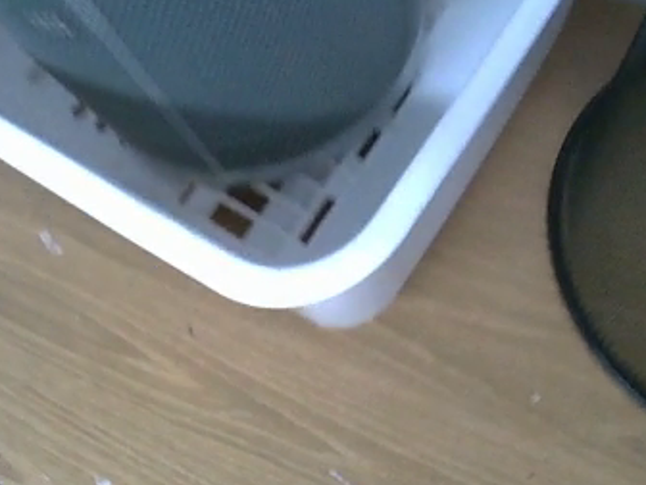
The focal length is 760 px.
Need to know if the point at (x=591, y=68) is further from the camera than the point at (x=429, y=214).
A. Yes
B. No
A.
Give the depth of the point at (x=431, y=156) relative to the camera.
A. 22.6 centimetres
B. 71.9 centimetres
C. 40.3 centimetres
A.
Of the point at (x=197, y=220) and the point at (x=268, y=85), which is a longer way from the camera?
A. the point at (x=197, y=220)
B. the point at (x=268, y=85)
A.
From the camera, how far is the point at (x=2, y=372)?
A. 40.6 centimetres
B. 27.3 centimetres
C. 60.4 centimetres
A.
